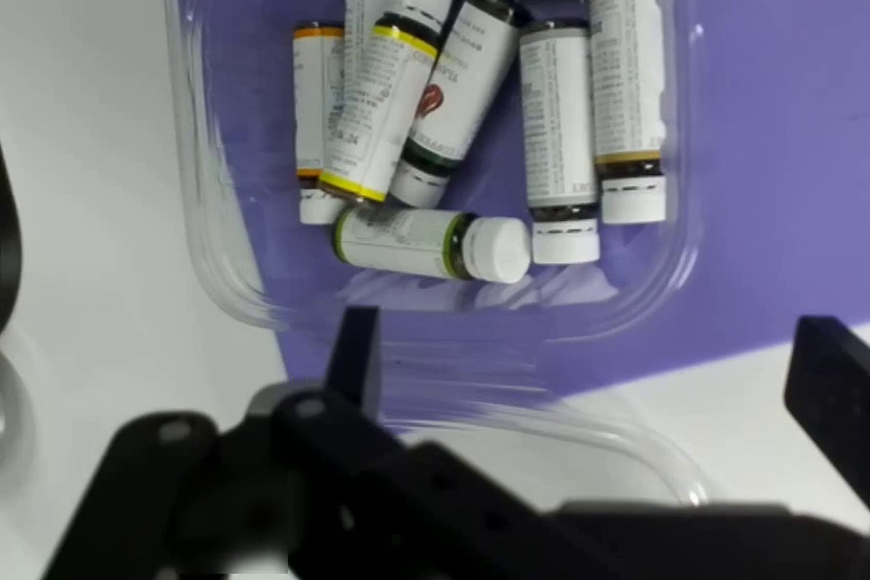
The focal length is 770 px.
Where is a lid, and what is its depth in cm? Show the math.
Pixel: (496, 248)
Opposite edges: (462, 250), (530, 250)
Size in the image = 530 - 462 = 68 px
Actual size: about 2.3 cm
Depth = focal length * actual size / size in the image = 770 * 2.3 / 68 = 26.0 cm
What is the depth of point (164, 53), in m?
0.37
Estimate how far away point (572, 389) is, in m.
0.28
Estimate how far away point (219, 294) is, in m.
0.36
